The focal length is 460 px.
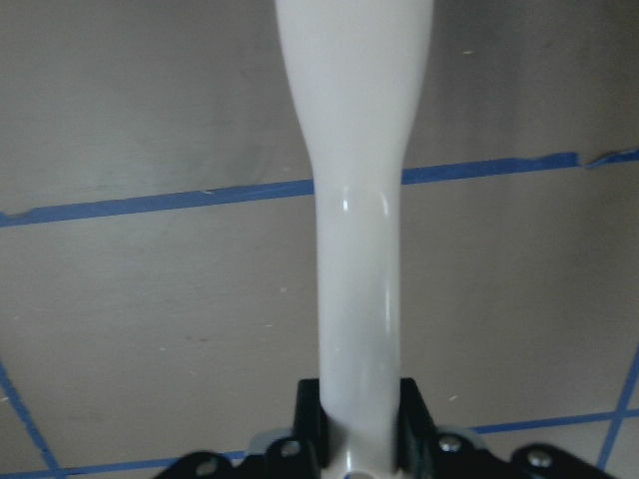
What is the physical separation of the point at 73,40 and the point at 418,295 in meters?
0.25

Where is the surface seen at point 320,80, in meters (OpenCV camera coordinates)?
(0.000, -0.042, 0.121)

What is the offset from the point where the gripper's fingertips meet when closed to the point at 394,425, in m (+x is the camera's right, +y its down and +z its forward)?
(0.009, -0.004, -0.025)

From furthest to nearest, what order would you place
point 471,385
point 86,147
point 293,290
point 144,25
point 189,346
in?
point 471,385 → point 189,346 → point 293,290 → point 86,147 → point 144,25

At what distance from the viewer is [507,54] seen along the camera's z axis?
9.61 inches

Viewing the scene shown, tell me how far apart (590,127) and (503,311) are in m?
0.14

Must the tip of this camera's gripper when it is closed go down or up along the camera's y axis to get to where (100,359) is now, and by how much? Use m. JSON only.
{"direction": "down", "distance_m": 0.029}

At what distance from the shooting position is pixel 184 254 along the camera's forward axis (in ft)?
0.97

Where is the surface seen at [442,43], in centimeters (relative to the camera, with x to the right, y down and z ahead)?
(6.3, -10.3, 24.0)

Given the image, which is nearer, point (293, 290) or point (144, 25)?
point (144, 25)

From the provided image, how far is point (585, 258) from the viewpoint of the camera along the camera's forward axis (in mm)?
312

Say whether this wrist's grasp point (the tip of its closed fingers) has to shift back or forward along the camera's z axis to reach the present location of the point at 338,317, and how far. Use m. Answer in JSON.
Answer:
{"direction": "back", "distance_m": 0.030}

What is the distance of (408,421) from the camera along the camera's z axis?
0.13 m

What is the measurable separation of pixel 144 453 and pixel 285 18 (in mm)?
385

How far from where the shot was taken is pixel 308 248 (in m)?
0.30

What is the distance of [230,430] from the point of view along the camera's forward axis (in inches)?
15.01

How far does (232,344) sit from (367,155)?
0.805ft

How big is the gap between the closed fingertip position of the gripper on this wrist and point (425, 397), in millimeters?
233

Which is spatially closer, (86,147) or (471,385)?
(86,147)

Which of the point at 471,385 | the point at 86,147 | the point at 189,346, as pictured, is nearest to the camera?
the point at 86,147

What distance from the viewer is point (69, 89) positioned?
24.3cm

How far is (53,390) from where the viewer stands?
350 mm

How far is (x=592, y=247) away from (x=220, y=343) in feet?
0.87

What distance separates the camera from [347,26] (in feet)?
0.38

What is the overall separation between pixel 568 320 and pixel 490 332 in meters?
0.06

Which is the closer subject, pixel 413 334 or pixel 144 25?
pixel 144 25

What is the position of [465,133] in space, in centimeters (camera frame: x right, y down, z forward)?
(8.3, -6.2, 26.4)
